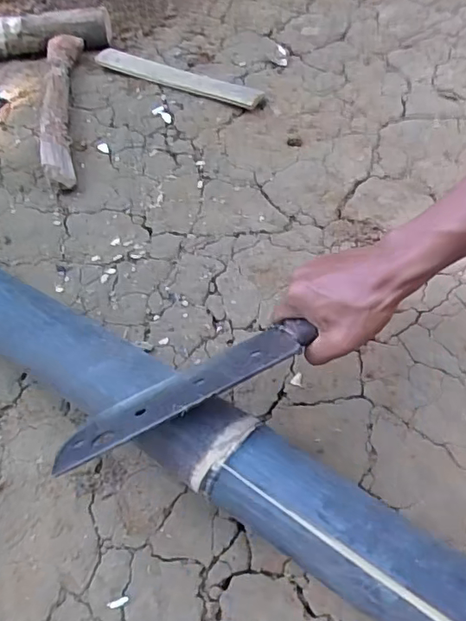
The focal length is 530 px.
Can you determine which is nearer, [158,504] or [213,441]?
[213,441]

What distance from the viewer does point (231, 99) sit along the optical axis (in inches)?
32.71

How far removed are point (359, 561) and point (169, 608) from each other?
173 mm

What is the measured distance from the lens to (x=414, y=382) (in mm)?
530

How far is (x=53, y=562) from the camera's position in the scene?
47.2cm

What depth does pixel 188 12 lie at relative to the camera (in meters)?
1.03

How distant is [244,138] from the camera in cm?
79.1

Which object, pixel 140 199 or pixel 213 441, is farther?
pixel 140 199

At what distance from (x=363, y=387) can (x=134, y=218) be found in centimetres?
38.5

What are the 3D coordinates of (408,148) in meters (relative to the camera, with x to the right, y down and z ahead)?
(0.251, -0.231, 0.745)

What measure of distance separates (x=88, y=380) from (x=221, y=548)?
0.628ft

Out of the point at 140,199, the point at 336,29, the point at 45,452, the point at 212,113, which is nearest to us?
the point at 45,452

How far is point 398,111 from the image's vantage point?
30.96 inches

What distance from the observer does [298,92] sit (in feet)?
2.80

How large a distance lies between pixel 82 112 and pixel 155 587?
716mm

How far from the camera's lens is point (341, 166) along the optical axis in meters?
0.74

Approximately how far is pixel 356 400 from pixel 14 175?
23.55 inches

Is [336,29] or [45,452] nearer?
[45,452]

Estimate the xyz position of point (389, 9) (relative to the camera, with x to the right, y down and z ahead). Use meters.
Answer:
(0.287, -0.552, 0.962)

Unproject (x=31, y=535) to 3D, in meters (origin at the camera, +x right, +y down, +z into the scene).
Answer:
(-0.186, 0.209, 0.490)

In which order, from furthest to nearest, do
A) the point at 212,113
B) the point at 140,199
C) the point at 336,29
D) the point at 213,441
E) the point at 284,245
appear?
the point at 336,29
the point at 212,113
the point at 140,199
the point at 284,245
the point at 213,441

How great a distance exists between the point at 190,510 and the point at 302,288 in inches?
9.08

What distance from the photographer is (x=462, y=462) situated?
0.48m
